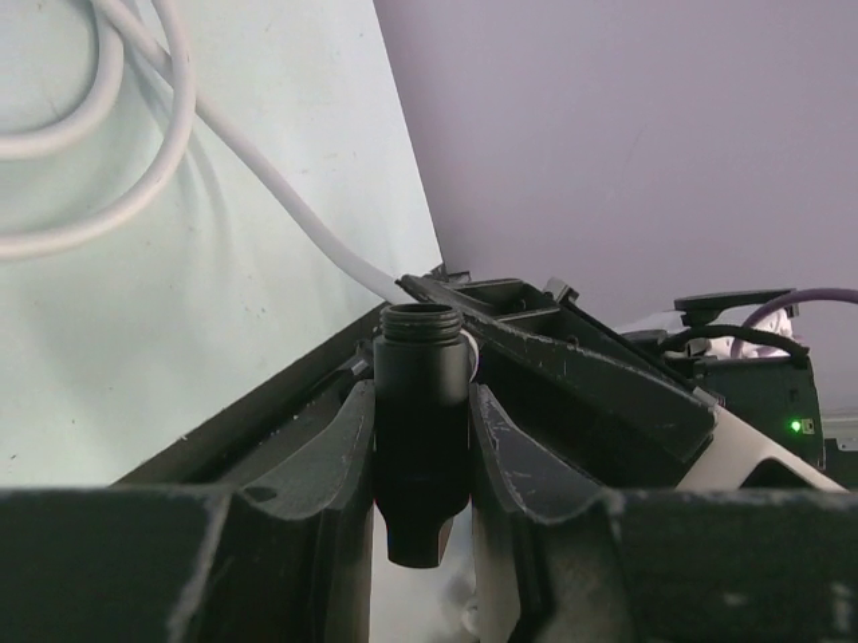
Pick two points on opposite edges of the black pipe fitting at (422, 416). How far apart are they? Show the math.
True size: about 6.6 cm
Endpoints: (420, 568), (424, 303)
Size in pixels = sqrt((424 - 420)^2 + (568 - 303)^2) = 265 px
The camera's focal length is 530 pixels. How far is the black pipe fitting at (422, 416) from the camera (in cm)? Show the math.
Depth = focal length * true size / size in pixels = 530 * 6.6 / 265 = 13.2 cm
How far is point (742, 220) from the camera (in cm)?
69.1
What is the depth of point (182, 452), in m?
0.364
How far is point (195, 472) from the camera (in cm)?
37.2
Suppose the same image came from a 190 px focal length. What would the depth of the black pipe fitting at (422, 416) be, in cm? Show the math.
Depth = focal length * true size / size in pixels = 190 * 6.6 / 265 = 4.7 cm
